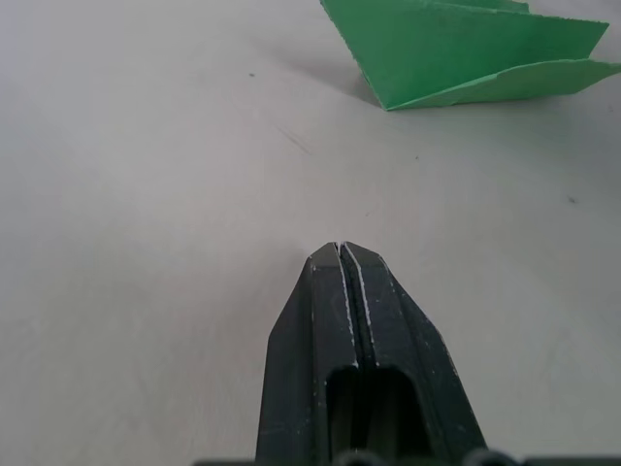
farther from viewpoint the surface at (x=265, y=135) vs the surface at (x=117, y=269) = The surface at (x=265, y=135).
the surface at (x=203, y=404)/the surface at (x=419, y=62) farther from lens = The surface at (x=419, y=62).
depth reading for the surface at (x=481, y=316) = 4in.
real distance the surface at (x=265, y=135) to the surface at (x=233, y=368) = 3in.
the surface at (x=233, y=368) distance from lens = 4in.
depth to the surface at (x=156, y=344) = 4in.
